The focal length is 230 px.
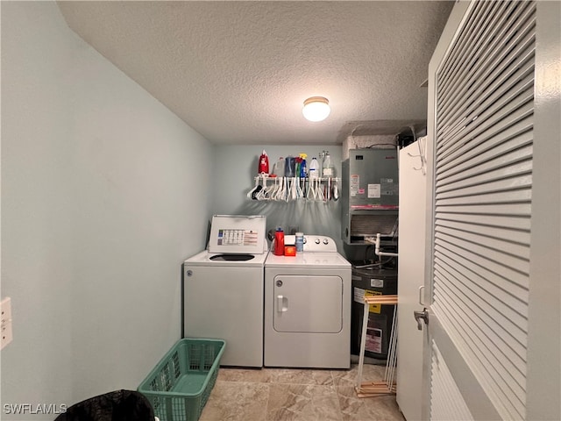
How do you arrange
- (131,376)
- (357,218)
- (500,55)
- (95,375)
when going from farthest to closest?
(357,218), (131,376), (95,375), (500,55)

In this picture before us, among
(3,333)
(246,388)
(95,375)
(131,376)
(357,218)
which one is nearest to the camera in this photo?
(3,333)

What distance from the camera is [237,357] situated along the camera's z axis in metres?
2.05

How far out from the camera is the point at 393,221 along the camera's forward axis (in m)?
2.50

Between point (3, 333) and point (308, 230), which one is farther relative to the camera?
point (308, 230)

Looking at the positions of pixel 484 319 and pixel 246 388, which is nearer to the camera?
pixel 484 319

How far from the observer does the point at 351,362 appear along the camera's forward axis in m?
2.15

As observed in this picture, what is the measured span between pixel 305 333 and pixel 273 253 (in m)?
0.85

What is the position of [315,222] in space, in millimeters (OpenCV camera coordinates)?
(432, 148, 2842)

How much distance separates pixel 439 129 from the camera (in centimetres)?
92

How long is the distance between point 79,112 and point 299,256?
2.01 m

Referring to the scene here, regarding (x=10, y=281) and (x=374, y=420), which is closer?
(x=10, y=281)

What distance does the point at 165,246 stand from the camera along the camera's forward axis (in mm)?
1767

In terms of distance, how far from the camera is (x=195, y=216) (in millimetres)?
2365

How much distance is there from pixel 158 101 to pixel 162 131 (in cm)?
20

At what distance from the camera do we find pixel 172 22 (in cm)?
94

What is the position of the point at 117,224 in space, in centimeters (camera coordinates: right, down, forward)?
(-90, 8, 125)

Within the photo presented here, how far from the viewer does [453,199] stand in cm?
80

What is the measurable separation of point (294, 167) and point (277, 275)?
4.11ft

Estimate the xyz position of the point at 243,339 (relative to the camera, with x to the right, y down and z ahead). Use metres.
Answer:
(-0.34, 1.16, 2.05)

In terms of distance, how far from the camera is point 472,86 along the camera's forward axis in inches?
26.4

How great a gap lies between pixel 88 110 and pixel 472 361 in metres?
1.75

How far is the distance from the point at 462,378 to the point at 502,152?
670mm
